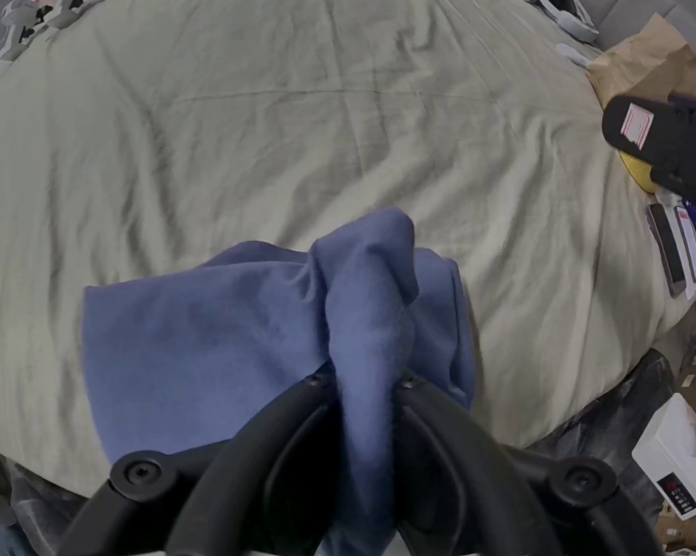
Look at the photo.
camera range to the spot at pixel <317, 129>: 23 centimeters
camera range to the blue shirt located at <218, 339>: 16 centimeters
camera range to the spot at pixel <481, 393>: 20 centimeters
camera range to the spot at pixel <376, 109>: 25 centimeters
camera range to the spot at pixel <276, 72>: 25 centimeters
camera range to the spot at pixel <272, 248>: 19 centimeters
